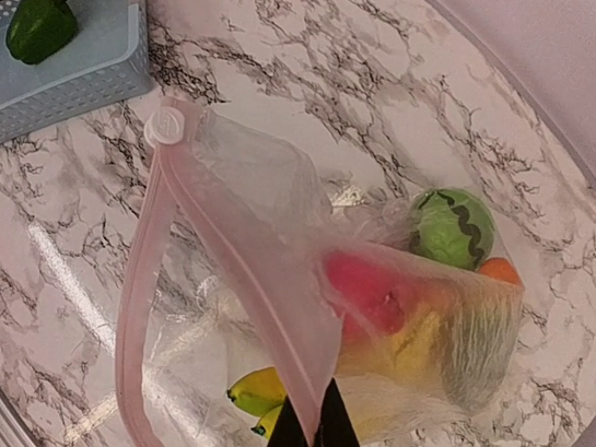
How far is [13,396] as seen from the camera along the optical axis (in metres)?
0.320

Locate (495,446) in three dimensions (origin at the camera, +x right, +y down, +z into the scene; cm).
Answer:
(22.3, 25.6, 33.7)

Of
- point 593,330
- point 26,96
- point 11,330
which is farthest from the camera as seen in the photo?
point 593,330

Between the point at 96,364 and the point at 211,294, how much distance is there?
14.9 cm

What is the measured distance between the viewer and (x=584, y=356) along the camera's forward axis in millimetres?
351

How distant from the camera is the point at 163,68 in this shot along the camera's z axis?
37.2cm

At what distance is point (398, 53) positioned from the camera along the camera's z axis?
38.4 cm

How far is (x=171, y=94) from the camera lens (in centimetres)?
36.8

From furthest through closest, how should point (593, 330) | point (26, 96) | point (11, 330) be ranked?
point (593, 330) > point (11, 330) > point (26, 96)

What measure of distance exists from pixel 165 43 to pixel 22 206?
248 millimetres

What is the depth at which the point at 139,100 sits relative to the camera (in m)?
0.366

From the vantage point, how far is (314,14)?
38.6 centimetres

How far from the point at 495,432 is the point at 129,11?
0.577 metres

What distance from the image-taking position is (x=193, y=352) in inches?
13.20

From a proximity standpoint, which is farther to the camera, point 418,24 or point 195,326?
point 418,24

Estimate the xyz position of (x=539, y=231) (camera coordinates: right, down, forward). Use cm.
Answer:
(27.3, 1.1, 36.6)

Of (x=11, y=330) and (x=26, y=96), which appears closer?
(x=26, y=96)

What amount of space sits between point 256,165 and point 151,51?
0.187 meters

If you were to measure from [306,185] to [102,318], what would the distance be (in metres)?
0.246

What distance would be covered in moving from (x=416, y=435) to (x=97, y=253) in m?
0.375

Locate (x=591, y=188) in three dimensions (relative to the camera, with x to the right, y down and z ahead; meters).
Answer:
(0.371, -0.040, 0.376)

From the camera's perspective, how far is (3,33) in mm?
369

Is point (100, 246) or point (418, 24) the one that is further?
point (418, 24)
